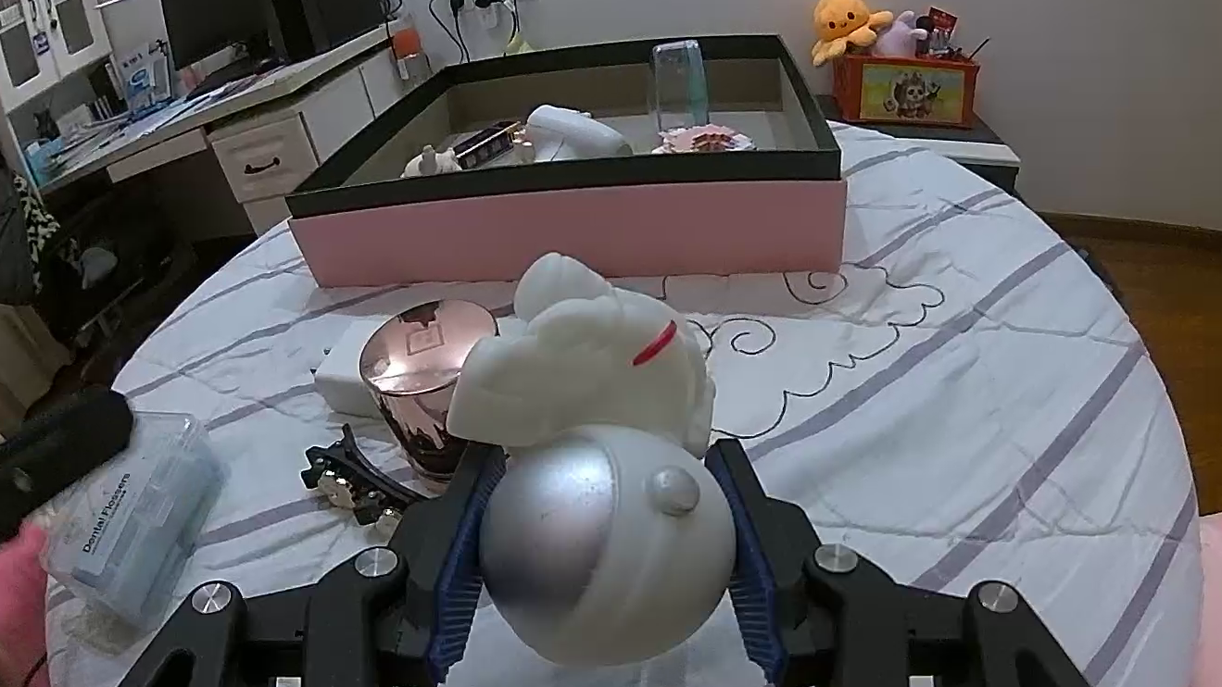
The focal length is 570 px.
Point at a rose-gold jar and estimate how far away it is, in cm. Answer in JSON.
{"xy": [415, 381], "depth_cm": 15.4}
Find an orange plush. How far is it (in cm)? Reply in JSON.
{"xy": [852, 18], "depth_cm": 100.6}
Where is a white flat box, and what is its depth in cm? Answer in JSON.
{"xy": [344, 363], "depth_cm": 20.7}
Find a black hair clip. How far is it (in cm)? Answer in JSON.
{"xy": [352, 479], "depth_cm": 17.3}
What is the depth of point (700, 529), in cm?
8.4
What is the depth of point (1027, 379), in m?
0.17
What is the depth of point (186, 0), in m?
1.17
